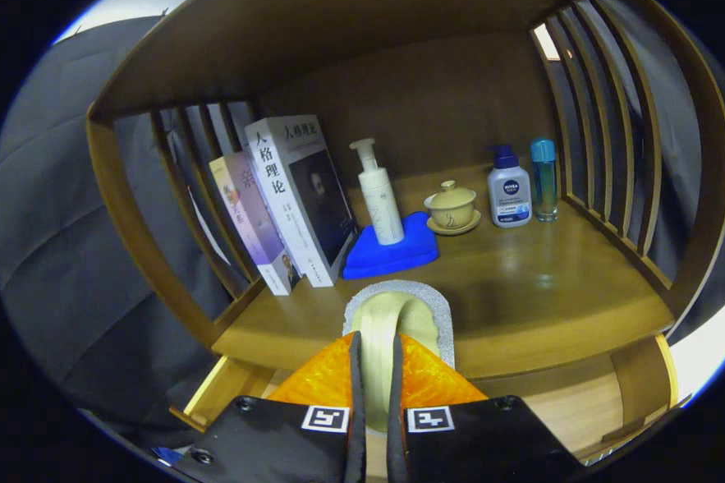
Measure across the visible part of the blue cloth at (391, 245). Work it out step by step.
Real size ≈ 12.9 cm
Opposite edges: (347, 259), (433, 234)
Size in the image = sqrt((433 - 347)^2 + (259 - 234)^2) = 90 px
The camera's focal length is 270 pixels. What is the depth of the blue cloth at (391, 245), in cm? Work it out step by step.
Depth = focal length * real size / size in the image = 270 * 12.9 / 90 = 38.7 cm
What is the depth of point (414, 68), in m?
0.369
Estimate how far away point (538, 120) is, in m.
0.368
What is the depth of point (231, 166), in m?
0.290
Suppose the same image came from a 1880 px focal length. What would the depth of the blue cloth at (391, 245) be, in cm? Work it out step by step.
Depth = focal length * real size / size in the image = 1880 * 12.9 / 90 = 269.5 cm
